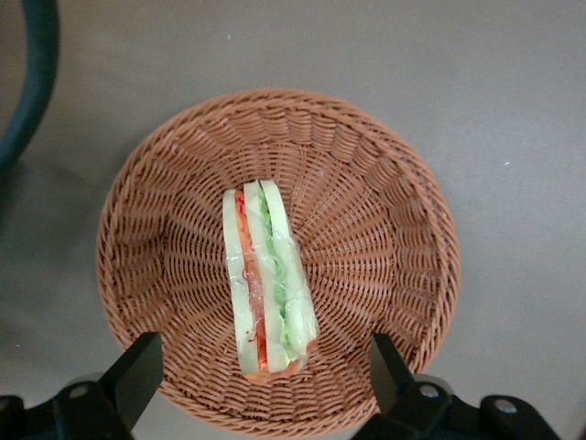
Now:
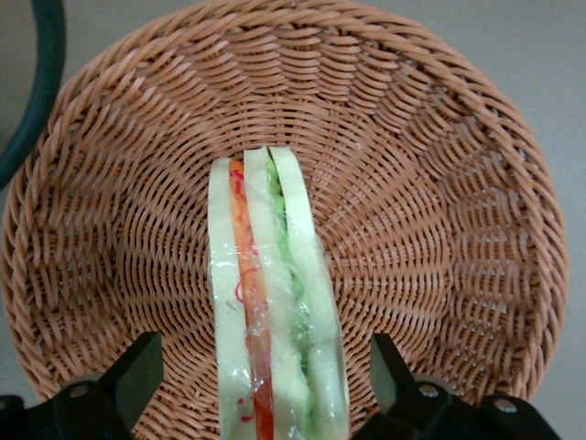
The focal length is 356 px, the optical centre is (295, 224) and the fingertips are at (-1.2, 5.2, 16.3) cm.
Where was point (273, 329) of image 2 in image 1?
[264, 293]
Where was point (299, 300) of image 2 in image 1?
[279, 276]
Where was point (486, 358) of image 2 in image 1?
[417, 312]
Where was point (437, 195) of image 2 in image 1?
[379, 202]
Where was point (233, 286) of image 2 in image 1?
[240, 271]
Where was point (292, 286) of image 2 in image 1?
[275, 268]
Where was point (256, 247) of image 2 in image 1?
[253, 247]
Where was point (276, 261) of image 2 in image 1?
[265, 254]
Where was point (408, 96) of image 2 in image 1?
[347, 142]
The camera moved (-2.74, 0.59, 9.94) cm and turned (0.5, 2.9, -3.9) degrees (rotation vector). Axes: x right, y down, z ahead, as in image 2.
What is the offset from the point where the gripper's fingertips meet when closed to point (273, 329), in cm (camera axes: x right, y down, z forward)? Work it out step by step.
In image 1: (264, 293)
Lens distortion: small
Corrected for the turn = (264, 293) rotated by (-0.5, -2.9, 3.9) degrees = (241, 294)
Parallax in y = 294 − 329 = -35 px
Pixels from centre = 294 − 224 = 70 px
Depth = (focal length × move down − pixels from centre × move ahead) / parallax = (356 × 0.59 − 70 × 9.94) / (-35) = (210.04 − 695.8) / (-35) = -485.76 / (-35) = 13.9 cm
Right of the camera = (x − centre x) × depth / focal length = (273 − 295) × 13.9 / 356 = -0.9 cm
Down from the camera = (y − centre y) × depth / focal length = (329 − 224) × 13.9 / 356 = 4.1 cm
Offset = (right, down, depth) − fingertips = (-0.9, 4.1, 13.9) − (-1.2, 5.2, 16.3) = (0.3, -1.1, -2.4) cm
Is that point where the fingertips would close? maybe
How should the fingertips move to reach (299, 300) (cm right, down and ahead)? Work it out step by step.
In image 1: (279, 276)
Lens distortion: small
Corrected for the turn = (279, 276) rotated by (-0.5, -2.9, 3.9) degrees = (257, 278)
Parallax in x = 257 − 299 = -42 px
Pixels from centre = 257 − 295 = -38 px
Depth = (focal length × move right − pixels from centre × move ahead) / parallax = (356 × (-2.74) − (-38) × 9.94) / (-42) = (-975.44 − (-377.72)) / (-42) = -597.72 / (-42) = 14.2 cm
Right of the camera = (x − centre x) × depth / focal length = (299 − 295) × 14.2 / 356 = 0.2 cm
Down from the camera = (y − centre y) × depth / focal length = (300 − 224) × 14.2 / 356 = 3.0 cm
Offset = (right, down, depth) − fingertips = (0.2, 3.0, 14.2) − (-1.2, 5.2, 16.3) = (1.4, -2.2, -2.1) cm
Is that point where the fingertips would close? no
